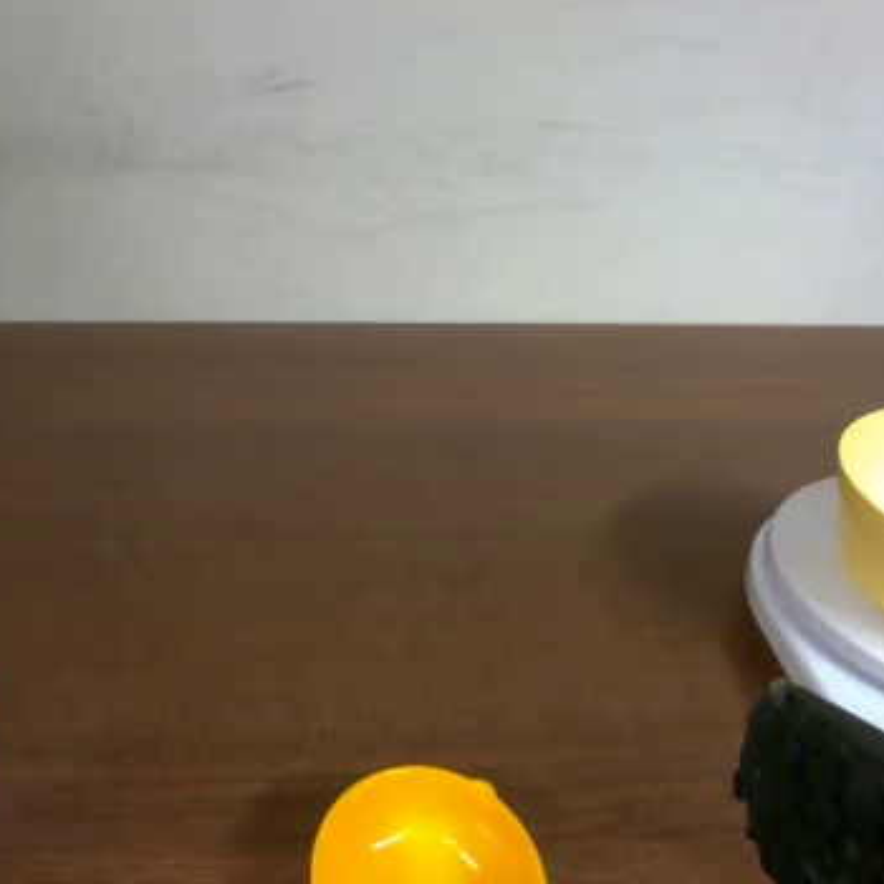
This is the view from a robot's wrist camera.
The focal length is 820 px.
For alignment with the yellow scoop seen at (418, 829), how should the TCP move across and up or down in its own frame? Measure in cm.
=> 1.2 right and 14.0 down
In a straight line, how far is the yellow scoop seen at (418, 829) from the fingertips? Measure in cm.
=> 16.9
